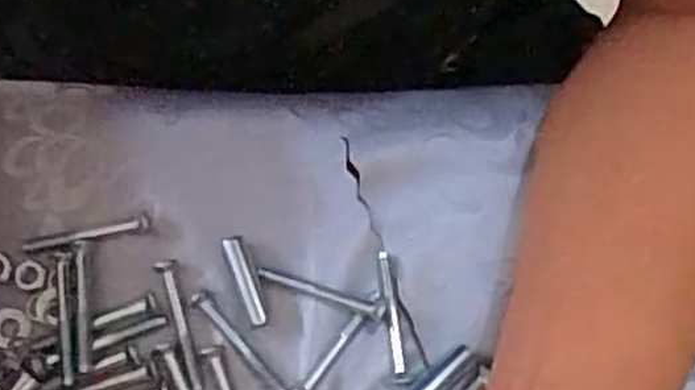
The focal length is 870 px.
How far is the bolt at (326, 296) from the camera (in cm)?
36.8
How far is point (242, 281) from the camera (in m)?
0.367
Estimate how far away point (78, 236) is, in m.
0.375
